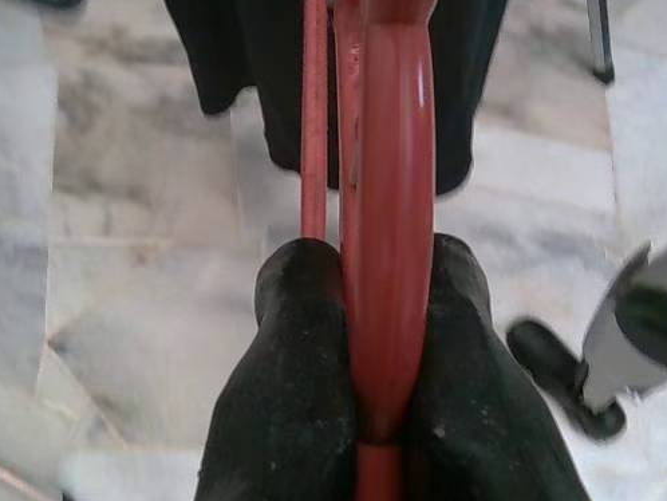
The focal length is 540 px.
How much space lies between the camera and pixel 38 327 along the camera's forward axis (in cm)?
75.7

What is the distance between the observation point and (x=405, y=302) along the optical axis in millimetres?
63

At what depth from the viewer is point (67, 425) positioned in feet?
2.335

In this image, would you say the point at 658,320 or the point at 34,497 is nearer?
the point at 658,320

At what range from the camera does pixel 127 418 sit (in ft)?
2.362

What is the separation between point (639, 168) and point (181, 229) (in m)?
0.723

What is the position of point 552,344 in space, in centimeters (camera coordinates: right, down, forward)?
(29.9, 12.9, 74.1)

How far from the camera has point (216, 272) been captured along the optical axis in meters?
0.792

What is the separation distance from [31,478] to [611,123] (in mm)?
1005

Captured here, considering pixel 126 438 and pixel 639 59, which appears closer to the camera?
pixel 126 438

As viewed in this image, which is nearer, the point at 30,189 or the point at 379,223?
the point at 379,223

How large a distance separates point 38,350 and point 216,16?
531 millimetres

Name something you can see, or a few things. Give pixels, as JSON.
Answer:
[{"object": "red hanger", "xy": [386, 192]}]

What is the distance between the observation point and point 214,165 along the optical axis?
33.29 inches

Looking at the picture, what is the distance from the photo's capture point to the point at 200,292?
78.2 cm

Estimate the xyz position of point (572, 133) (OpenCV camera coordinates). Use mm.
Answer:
(384, -189, 870)

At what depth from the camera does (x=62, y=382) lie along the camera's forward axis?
0.731 m
